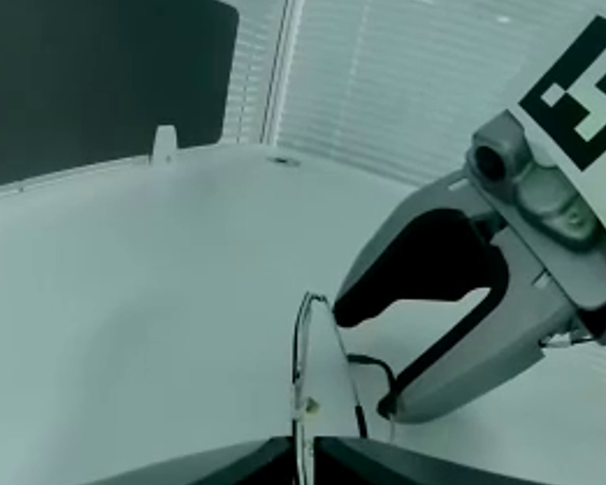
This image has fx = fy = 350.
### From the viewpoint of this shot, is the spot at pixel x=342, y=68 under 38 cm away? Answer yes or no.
No

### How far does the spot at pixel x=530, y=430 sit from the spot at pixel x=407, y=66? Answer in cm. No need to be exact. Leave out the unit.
69

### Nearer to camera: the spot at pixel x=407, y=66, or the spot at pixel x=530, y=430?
spot at pixel x=530, y=430

